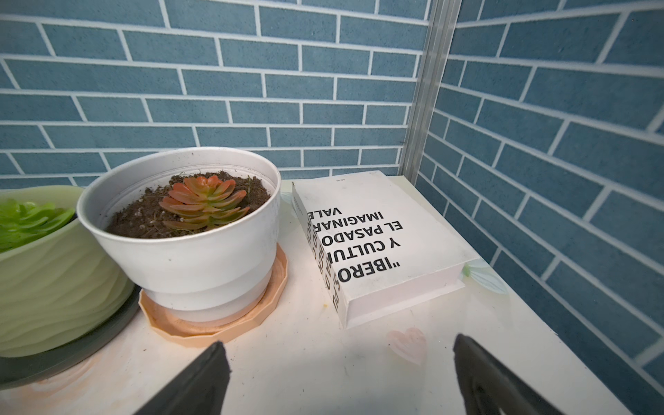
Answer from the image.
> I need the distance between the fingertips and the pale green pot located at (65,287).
22.4 centimeters away.
